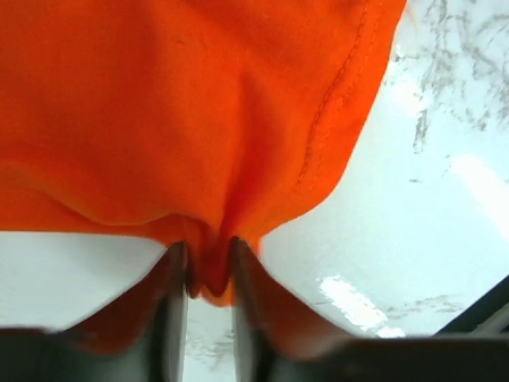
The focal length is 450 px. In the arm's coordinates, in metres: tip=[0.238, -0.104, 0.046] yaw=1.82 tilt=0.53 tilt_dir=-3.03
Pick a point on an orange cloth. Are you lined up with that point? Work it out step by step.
Orange cloth: pixel (162, 79)
Where the gripper would land: (205, 237)
Offset right in the image: about -0.013 m
Offset up in the image: about 0.054 m
Image right, in the arm's axes = (cos(yaw), sin(yaw)) = (cos(1.82), sin(1.82)) = (-0.247, 0.969)
Image up, in the arm's axes = (-sin(yaw), cos(yaw)) = (-0.969, -0.247)
Move = offset right * image right + offset up * image up = -0.013 * (-0.247, 0.969) + 0.054 * (-0.969, -0.247) = (-0.049, -0.026) m
Goal = tip + move = (0.238, -0.104) + (-0.049, -0.026) = (0.189, -0.130) m
Length of the move = sqrt((-0.049)^2 + (-0.026)^2) = 0.055 m
Lined up (within 0.02 m)? 0.055 >= 0.02, so no
